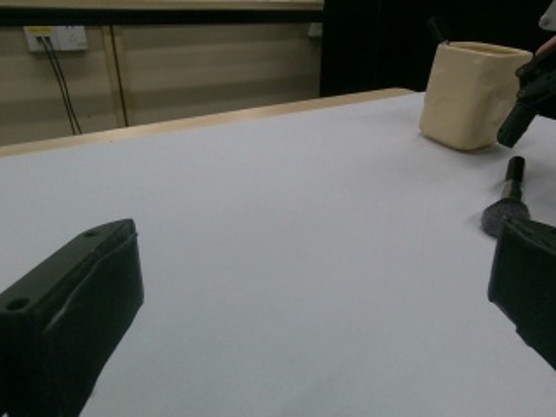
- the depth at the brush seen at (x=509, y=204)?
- 0.292 m
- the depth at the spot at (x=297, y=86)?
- 1.930 m
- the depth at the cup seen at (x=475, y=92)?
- 0.404 m
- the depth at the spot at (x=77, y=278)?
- 0.068 m
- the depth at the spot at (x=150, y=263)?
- 0.249 m
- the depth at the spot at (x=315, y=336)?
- 0.205 m
